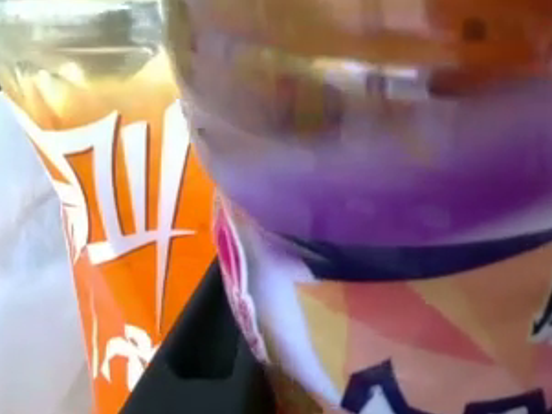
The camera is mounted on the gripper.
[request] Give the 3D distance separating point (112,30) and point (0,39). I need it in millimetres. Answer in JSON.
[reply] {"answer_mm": 24}
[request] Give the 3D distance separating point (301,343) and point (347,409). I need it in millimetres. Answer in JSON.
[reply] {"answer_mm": 10}
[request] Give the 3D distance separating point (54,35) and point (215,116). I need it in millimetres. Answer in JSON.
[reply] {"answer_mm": 71}
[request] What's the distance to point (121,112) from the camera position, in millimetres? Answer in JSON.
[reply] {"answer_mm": 126}
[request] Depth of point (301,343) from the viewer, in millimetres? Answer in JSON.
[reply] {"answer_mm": 69}
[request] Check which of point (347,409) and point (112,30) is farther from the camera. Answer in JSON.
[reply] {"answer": "point (112,30)"}
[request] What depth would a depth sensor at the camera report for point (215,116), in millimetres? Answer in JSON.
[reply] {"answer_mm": 63}
